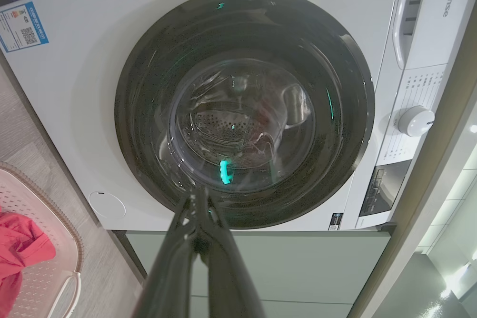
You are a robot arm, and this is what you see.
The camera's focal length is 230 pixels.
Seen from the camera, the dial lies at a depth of 39.7 cm.
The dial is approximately 5.3 cm in width.
